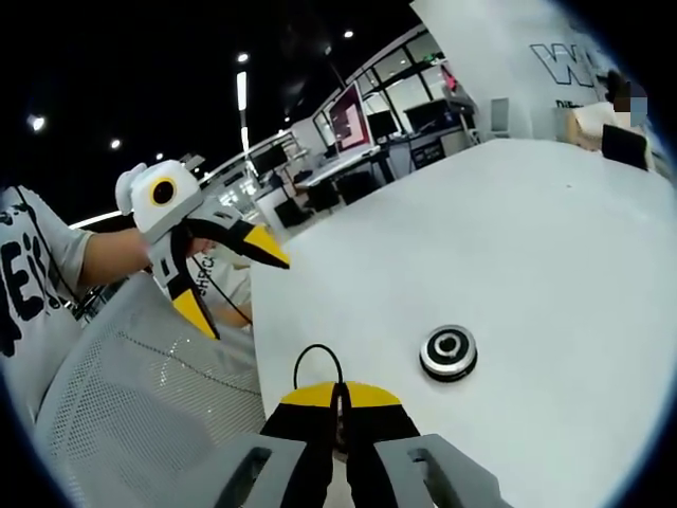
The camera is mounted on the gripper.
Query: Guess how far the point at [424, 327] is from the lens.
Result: 182 mm.
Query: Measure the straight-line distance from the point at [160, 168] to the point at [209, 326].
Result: 155 mm.
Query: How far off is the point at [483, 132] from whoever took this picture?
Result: 1190 mm.
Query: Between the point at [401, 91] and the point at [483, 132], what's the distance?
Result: 1675 mm.
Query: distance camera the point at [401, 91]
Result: 2172 mm.
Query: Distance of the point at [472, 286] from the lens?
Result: 190 mm.
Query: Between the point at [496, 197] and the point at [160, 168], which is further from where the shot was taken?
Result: The point at [496, 197].
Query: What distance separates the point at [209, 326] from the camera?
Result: 147 mm.
